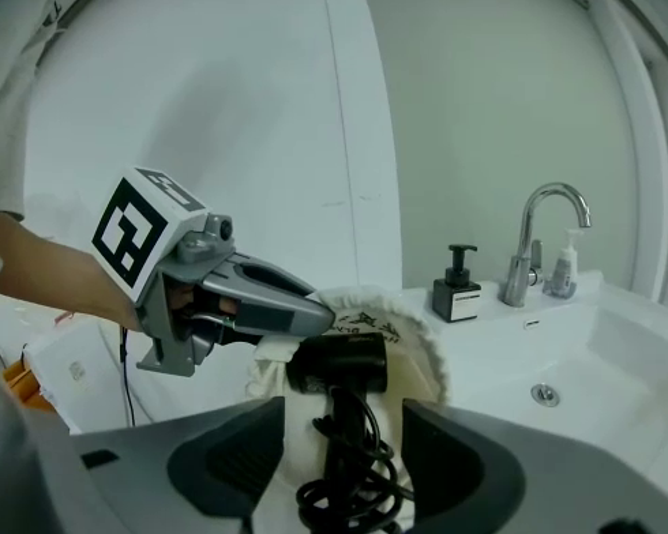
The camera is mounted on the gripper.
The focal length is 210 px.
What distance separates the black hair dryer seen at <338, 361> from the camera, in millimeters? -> Estimated at 194 millimeters.
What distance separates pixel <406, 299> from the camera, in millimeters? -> Estimated at 413 millimeters.
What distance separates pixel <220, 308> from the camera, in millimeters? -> Estimated at 138 millimeters.
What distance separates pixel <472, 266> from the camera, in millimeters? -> Estimated at 555 millimeters.
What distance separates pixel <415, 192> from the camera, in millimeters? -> Estimated at 532 millimeters.
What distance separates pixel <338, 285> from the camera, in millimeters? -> Estimated at 438 millimeters.
